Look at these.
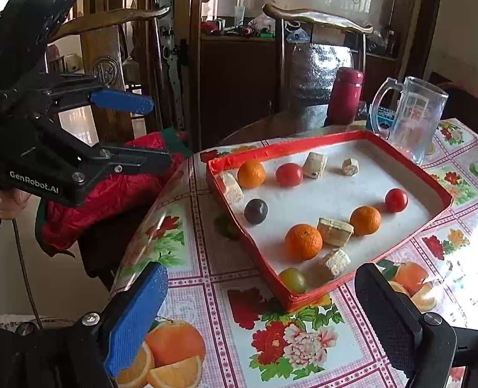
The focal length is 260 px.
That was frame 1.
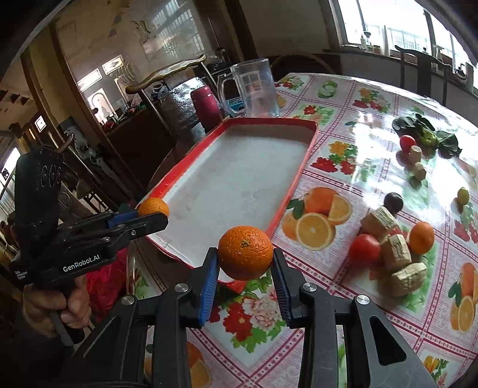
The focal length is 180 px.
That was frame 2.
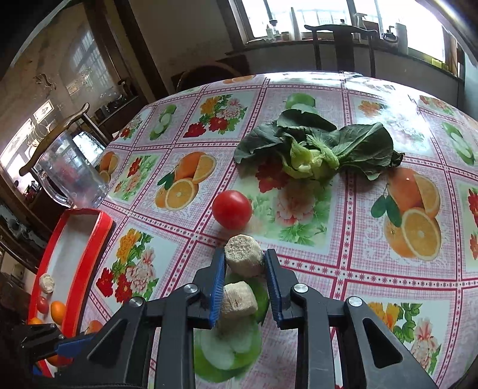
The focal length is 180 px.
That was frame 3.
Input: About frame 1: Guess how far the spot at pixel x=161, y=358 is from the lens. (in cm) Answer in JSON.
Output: {"answer_cm": 17}
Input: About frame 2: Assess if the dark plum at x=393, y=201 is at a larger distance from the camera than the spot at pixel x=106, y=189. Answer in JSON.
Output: {"answer": false}
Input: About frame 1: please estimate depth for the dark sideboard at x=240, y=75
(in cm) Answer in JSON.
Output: {"answer_cm": 118}
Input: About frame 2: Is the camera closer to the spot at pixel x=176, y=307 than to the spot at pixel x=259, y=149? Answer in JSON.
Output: {"answer": true}
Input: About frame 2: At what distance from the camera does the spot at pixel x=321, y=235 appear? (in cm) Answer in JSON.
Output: {"answer_cm": 19}
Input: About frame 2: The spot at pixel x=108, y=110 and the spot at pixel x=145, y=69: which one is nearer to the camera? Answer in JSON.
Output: {"answer": "spot at pixel x=145, y=69"}
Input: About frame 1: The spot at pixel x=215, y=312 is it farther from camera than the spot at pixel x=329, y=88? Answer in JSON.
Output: {"answer": false}
